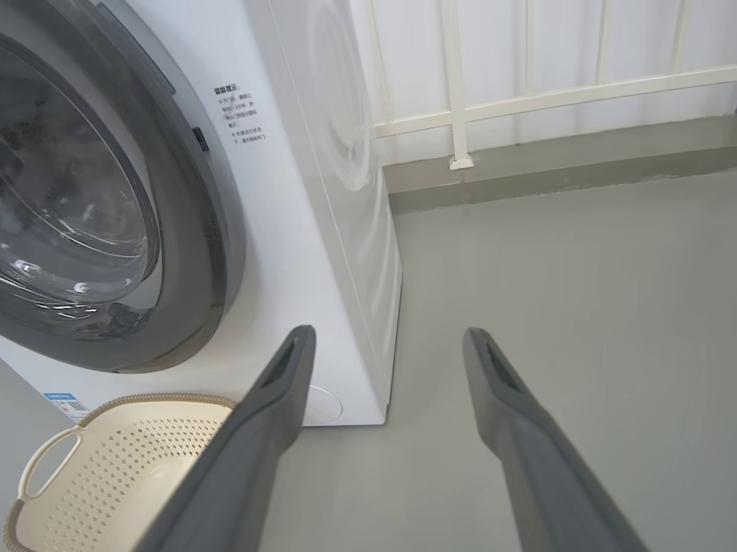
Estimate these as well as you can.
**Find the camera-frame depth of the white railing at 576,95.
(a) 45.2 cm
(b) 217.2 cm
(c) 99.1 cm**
c

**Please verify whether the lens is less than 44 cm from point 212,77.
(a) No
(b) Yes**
b

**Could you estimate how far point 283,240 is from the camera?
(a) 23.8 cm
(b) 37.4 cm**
b

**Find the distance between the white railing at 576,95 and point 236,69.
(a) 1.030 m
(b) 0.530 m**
a

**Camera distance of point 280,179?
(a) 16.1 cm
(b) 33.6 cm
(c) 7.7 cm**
b

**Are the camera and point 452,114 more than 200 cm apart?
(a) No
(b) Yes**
a

